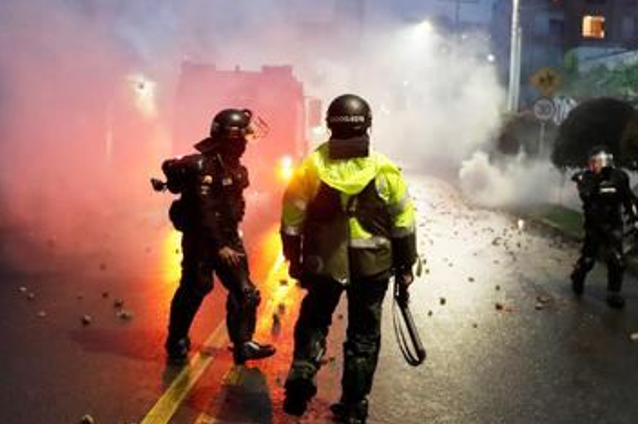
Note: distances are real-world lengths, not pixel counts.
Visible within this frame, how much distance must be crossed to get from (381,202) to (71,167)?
1614cm

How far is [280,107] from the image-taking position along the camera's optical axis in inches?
784

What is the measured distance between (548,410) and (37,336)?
4.08 m

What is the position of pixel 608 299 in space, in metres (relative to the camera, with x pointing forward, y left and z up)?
(9.19, -3.16, -0.96)

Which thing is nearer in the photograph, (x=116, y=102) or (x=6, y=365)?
(x=6, y=365)

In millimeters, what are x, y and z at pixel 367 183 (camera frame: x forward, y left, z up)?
(4978, -285, 167)

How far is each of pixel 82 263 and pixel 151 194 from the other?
1058 centimetres

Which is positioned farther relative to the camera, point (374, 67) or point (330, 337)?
point (374, 67)

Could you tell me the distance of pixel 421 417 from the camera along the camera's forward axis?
17.5 feet

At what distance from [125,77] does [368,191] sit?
68.3 feet

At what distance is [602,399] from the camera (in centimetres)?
582

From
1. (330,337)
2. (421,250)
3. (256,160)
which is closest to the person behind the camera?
(330,337)

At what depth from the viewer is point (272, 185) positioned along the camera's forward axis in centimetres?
2026

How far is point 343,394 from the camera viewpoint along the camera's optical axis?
5165 mm

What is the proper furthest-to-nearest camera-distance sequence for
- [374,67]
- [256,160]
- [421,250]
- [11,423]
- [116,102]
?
[374,67] → [116,102] → [256,160] → [421,250] → [11,423]

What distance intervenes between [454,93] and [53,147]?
6136cm

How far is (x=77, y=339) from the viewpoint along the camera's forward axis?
6971mm

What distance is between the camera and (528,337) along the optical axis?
297 inches

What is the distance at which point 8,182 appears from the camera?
16982mm

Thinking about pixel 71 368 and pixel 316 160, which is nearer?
pixel 316 160

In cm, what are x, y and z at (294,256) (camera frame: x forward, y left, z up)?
(512, 14, -26)

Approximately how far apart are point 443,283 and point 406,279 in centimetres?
513

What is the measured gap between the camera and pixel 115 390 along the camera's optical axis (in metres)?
5.66
